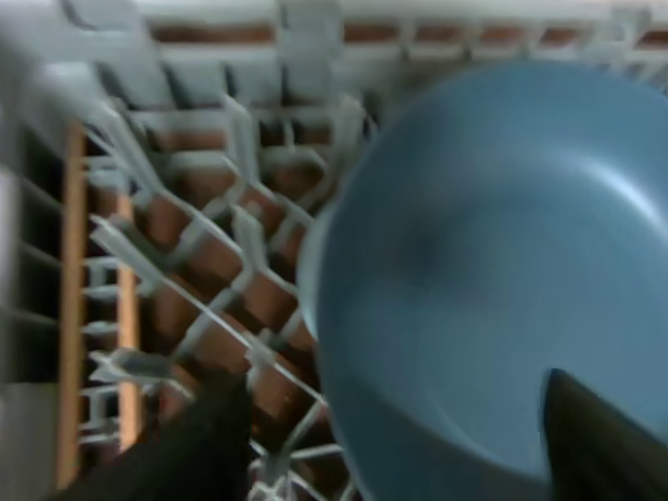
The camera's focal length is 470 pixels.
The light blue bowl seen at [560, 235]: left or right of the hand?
right
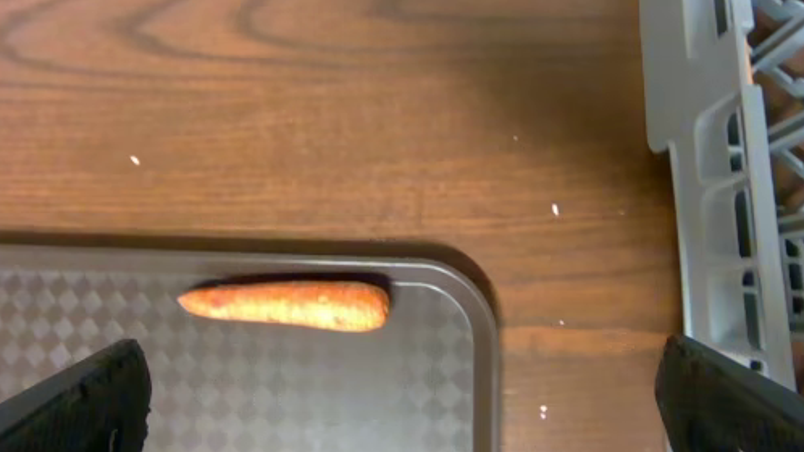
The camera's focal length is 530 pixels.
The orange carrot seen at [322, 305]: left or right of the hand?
left
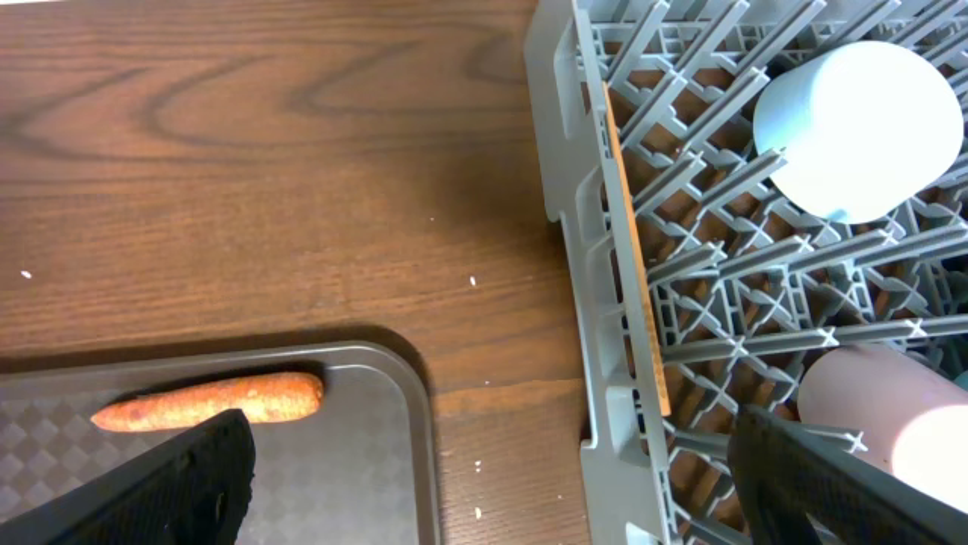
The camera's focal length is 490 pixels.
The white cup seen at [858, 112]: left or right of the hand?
right
